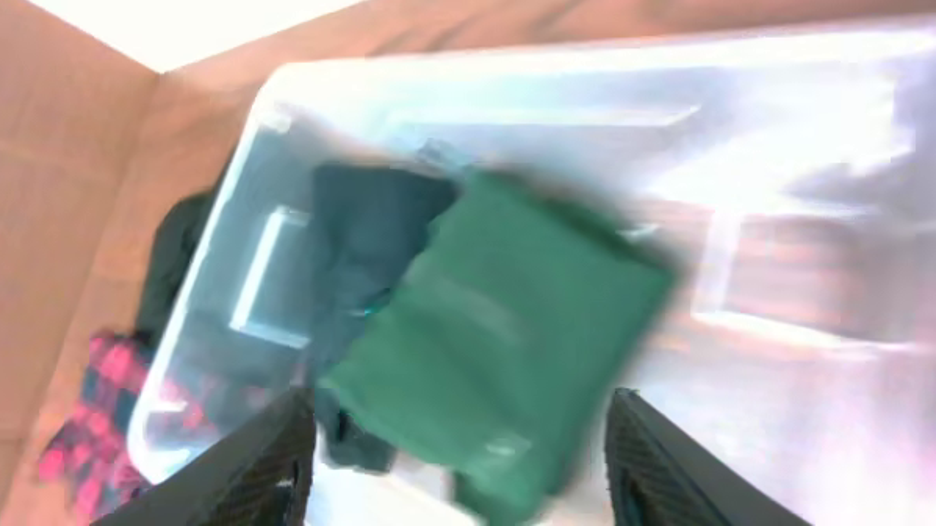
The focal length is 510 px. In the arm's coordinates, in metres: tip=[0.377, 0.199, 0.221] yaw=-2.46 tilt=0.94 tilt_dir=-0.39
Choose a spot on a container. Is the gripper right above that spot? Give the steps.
Container: at (432, 77)
Spot straight below the gripper: (695, 432)
Offset right in the picture ≈ -0.089 m
Offset up in the picture ≈ 0.187 m
Picture right, in the arm's axes = (cos(yaw), sin(yaw)) = (cos(-2.46), sin(-2.46)) = (-0.777, -0.630)
Picture up, in the arm's axes = (-sin(yaw), cos(yaw)) = (0.630, -0.777)
Move = offset right × picture right + offset up × picture up = -0.089 × (-0.777, -0.630) + 0.187 × (0.630, -0.777) = (0.187, -0.089) m
New position = tip + move = (0.377, 0.199) + (0.187, -0.089) = (0.564, 0.110) m
Distance to move = √(0.187² + (-0.089)²) = 0.207 m
Lined up (within 0.02 m)? 0.207 ≥ 0.02, so no
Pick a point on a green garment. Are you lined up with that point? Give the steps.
Green garment: at (503, 331)
Spot straight below the gripper: (695, 432)
Offset right in the picture ≈ -0.083 m
Offset up in the picture ≈ 0.053 m
Picture right, in the arm's axes = (cos(yaw), sin(yaw)) = (cos(-2.46), sin(-2.46)) = (-0.777, -0.630)
Picture up, in the arm's axes = (-sin(yaw), cos(yaw)) = (0.630, -0.777)
Move = offset right × picture right + offset up × picture up = -0.083 × (-0.777, -0.630) + 0.053 × (0.630, -0.777) = (0.098, 0.011) m
New position = tip + move = (0.377, 0.199) + (0.098, 0.011) = (0.475, 0.210) m
Distance to move = √(0.098² + 0.011²) = 0.099 m
Lined up (within 0.02 m)? 0.099 ≥ 0.02, so no
